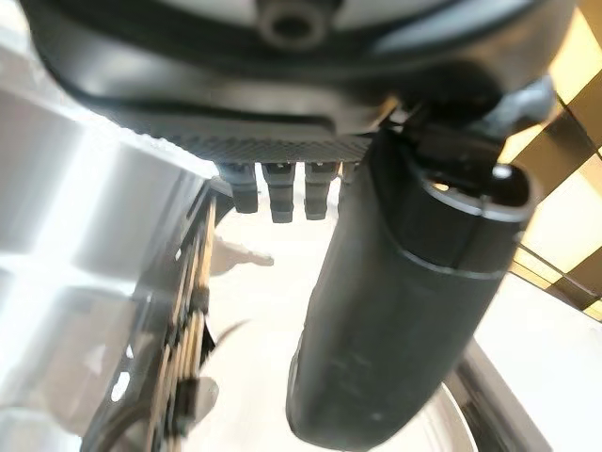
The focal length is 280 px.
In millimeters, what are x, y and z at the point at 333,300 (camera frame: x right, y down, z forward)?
(4, 14, 65)

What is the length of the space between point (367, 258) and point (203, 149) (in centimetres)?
4.9

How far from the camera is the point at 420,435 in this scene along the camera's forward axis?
0.241m

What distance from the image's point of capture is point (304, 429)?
0.085 metres

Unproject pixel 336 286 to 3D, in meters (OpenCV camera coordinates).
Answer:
(0.005, 0.011, 0.064)

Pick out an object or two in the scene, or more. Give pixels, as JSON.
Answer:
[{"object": "white plate", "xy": [248, 320]}]

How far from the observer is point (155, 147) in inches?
11.68

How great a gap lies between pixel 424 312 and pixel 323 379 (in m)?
0.033

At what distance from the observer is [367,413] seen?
0.073 metres

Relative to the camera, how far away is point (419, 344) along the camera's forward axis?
60 mm

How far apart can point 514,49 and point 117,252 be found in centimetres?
40.3

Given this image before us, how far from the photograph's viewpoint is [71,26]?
0.040m

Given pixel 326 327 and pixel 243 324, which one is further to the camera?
pixel 243 324

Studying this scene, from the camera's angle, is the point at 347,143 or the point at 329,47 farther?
the point at 347,143

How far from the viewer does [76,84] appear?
4.9 centimetres

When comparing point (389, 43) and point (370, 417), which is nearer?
point (389, 43)

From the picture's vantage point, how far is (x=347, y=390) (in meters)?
0.071

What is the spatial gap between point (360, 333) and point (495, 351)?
27.5 cm
